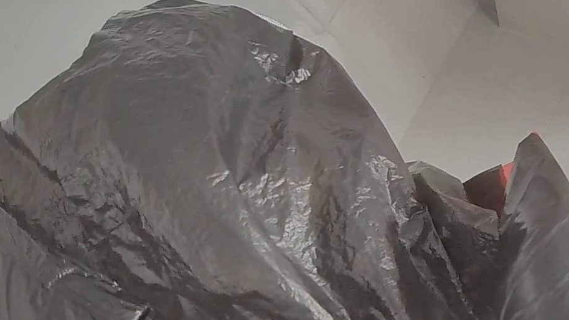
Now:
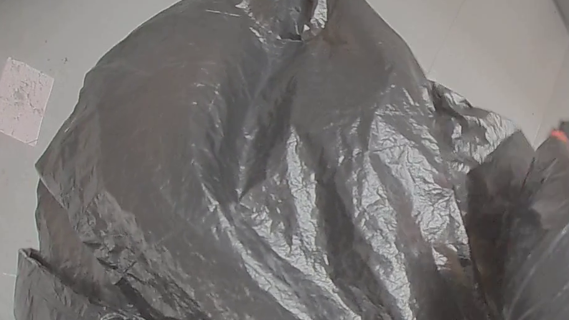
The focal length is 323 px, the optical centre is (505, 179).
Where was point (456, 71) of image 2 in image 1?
[351, 29]
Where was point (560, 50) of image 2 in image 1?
[463, 19]
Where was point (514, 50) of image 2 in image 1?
[417, 13]
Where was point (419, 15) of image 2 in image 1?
out of view
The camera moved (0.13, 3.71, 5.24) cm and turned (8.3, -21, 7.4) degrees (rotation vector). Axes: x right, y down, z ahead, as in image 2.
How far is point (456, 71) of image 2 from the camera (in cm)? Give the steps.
In image 1: (351, 29)
Lens distortion: too large to triangulate
Estimated depth ≈ 65.0 cm
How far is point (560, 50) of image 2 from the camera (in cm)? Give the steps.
In image 1: (463, 19)
Lens distortion: too large to triangulate
Estimated depth ≈ 99.1 cm
